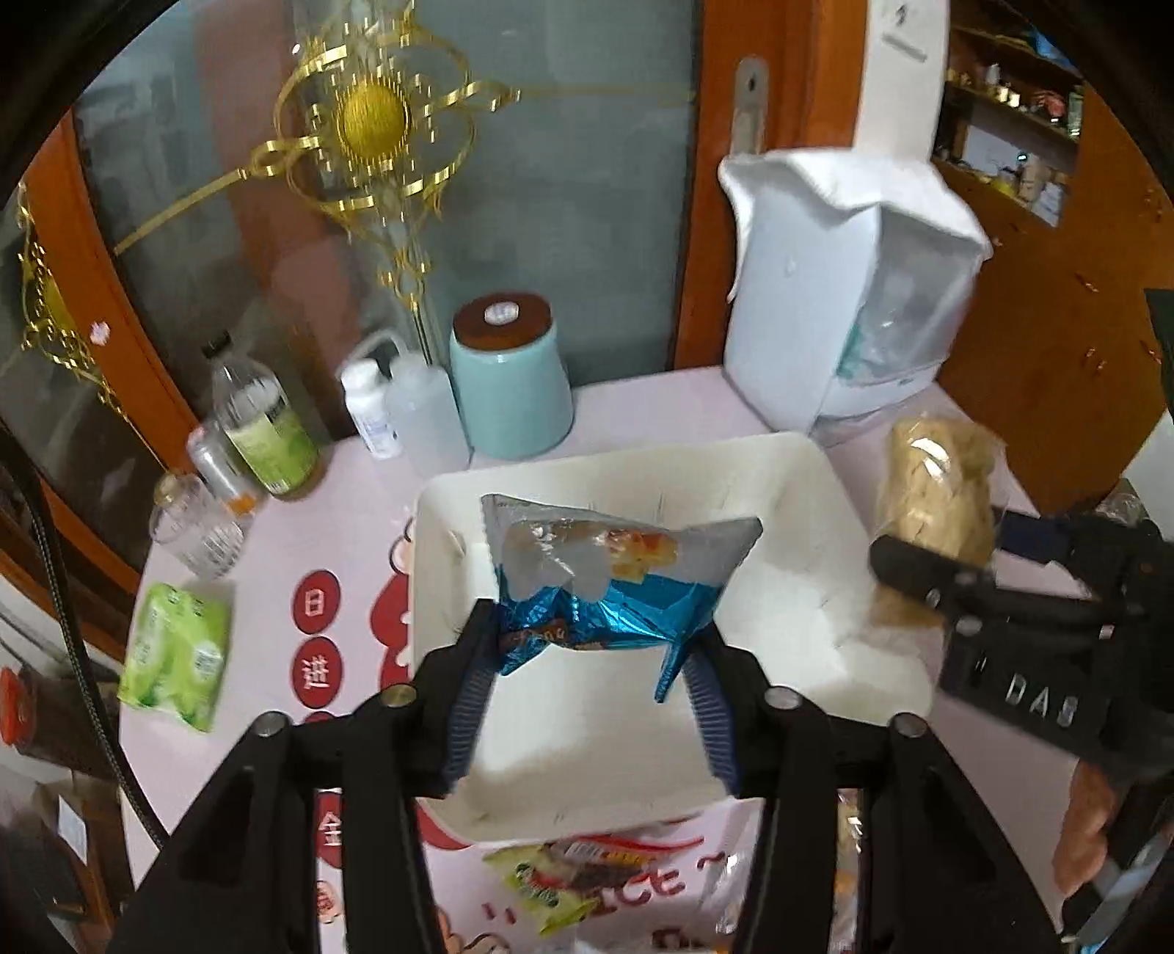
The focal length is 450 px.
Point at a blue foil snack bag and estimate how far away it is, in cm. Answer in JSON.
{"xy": [580, 577], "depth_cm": 10.2}
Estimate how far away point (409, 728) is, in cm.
6.8
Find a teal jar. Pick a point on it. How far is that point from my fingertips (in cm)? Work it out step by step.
Where the fingertips would meet: pixel (583, 615), depth ≈ 13.1 cm
Teal jar: pixel (511, 385), depth ≈ 36.5 cm
Forward = object depth - fingertip depth = 36.5 - 13.1 = 23.4 cm
Right of the fingertips ≈ -6.0 cm
Down from the fingertips ≈ -12.8 cm
Straight-line distance = sqrt(forward^2 + right^2 + down^2) = sqrt(23.4^2 + (-6.0)^2 + (-12.8)^2) = 27.3 cm
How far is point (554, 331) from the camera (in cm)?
36.3
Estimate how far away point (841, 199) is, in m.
0.223
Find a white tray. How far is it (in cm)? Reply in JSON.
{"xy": [577, 746], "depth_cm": 27.6}
